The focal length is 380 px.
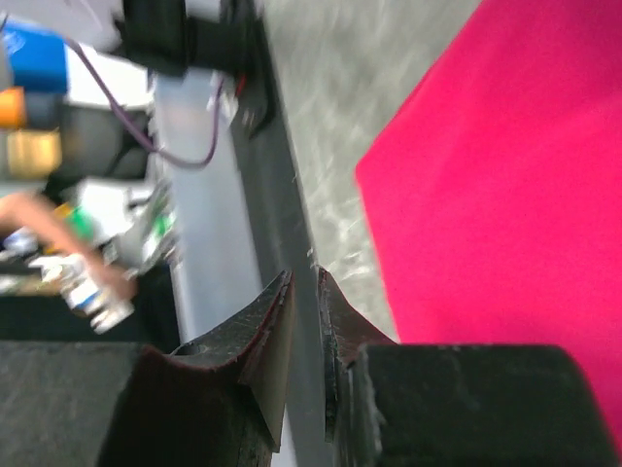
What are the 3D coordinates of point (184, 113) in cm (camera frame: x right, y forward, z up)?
(-23.7, 67.0, 20.8)

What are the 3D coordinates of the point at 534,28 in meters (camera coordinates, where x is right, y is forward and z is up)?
(0.094, 0.165, 0.088)

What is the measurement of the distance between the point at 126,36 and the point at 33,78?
2526 mm

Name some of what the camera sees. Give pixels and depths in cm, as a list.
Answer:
- t-shirt (505, 195): 18.3 cm

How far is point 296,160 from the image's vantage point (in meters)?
0.369

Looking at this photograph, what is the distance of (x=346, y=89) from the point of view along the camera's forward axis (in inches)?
11.75

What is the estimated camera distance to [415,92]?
0.730 ft

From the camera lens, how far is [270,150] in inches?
16.01

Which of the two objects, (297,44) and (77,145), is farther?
(77,145)

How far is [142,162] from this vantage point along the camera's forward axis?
220.5 centimetres

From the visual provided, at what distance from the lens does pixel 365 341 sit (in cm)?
8.2

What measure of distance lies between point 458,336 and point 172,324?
81.7 centimetres

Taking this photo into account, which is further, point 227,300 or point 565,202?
point 227,300

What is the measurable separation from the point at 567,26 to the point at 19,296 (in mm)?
999

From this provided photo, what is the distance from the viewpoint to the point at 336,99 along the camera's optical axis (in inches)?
12.17

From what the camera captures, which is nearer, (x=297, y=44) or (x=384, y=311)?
(x=384, y=311)

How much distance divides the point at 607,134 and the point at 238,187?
398 mm

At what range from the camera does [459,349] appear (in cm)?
3.4
